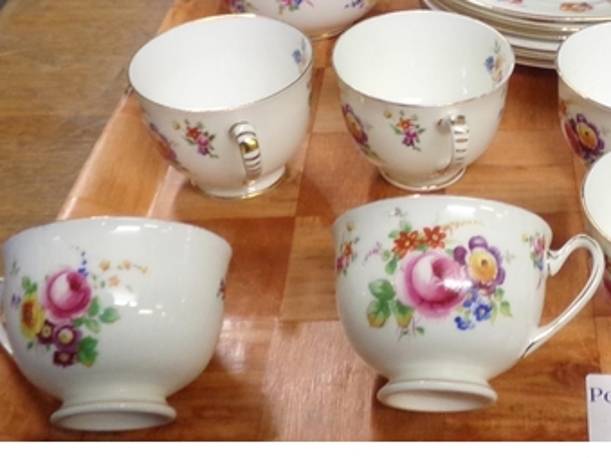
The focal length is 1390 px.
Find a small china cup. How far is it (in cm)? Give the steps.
Location: (449, 293)
Opposite edges: (337, 307), (601, 271)
Size in the image = sqrt((601 - 337)**2 + (307 - 271)**2) = 266 px
True size ~ 10.6 cm
Depth = focal length * true size / size in the image = 1390 * 10.6 / 266 = 55.4 cm
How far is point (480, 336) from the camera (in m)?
0.55
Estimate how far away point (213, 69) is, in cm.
71.8
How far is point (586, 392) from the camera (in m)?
0.58
